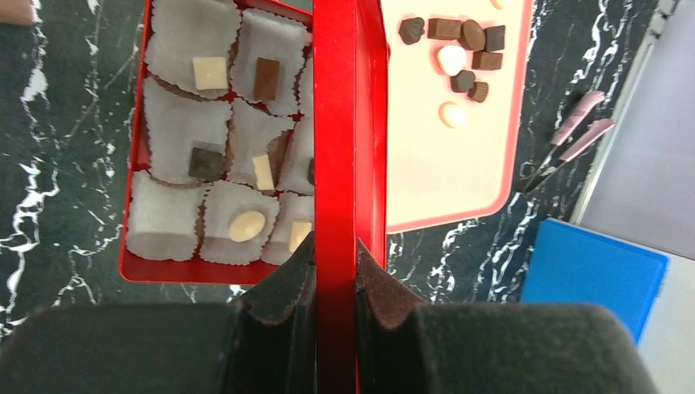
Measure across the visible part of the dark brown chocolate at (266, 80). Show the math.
True span ~ 3.7 cm
Endpoints: (264, 100), (269, 59)
Span in pixels = sqrt((269 - 264)**2 + (100 - 59)**2) = 41 px
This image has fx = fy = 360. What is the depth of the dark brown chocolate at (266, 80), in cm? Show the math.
Distance = focal length * true span / span in pixels = 360 * 3.7 / 41 = 32.5 cm
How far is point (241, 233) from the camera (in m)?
0.364
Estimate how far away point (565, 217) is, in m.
0.585
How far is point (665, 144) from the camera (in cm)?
55.5
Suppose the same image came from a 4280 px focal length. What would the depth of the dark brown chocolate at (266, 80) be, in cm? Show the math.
Distance = focal length * true span / span in pixels = 4280 * 3.7 / 41 = 386.2 cm
